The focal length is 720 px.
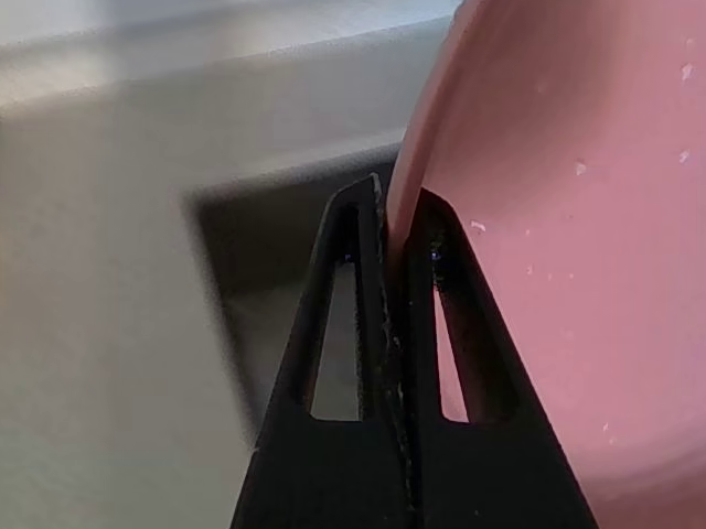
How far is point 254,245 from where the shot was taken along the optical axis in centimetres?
48.1

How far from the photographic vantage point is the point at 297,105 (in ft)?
1.71

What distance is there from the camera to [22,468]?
39.2 cm

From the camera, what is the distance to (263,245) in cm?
48.2

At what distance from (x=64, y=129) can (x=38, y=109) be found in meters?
0.03

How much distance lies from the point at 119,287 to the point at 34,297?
2.05 inches

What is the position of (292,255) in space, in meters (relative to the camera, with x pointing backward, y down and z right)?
(-0.483, -0.006, -0.041)

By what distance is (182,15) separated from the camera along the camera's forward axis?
0.48 meters

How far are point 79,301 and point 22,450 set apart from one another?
0.311 ft

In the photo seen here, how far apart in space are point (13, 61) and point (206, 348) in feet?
0.76

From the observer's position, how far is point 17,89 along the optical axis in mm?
480

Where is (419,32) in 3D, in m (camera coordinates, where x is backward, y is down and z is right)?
(-0.553, -0.180, 0.051)

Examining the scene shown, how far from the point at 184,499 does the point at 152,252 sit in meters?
0.16

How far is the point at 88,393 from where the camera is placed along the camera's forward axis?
41.9cm

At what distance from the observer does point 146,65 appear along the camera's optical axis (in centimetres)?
50.1

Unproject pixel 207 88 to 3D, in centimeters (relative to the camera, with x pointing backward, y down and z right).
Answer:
(-51.7, -12.9, -10.6)

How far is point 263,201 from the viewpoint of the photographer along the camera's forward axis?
1.614 ft

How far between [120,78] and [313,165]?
0.502 feet
